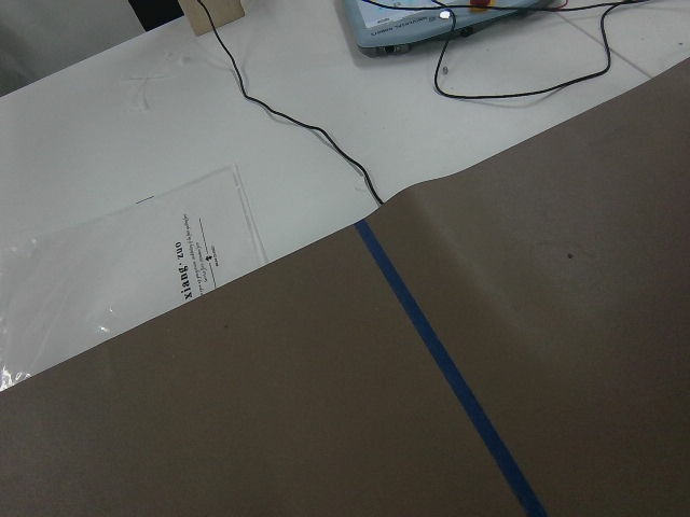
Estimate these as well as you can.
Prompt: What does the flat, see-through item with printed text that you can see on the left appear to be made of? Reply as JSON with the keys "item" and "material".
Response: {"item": "flat see-through item with printed text", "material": "plastic"}

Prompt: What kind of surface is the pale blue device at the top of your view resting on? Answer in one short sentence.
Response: It is resting on a flat white surface that looks like a tabletop.

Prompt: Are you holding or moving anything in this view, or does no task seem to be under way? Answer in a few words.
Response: No task clearly under way

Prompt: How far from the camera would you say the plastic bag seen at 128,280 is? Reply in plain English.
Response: That's 57.7 centimetres.

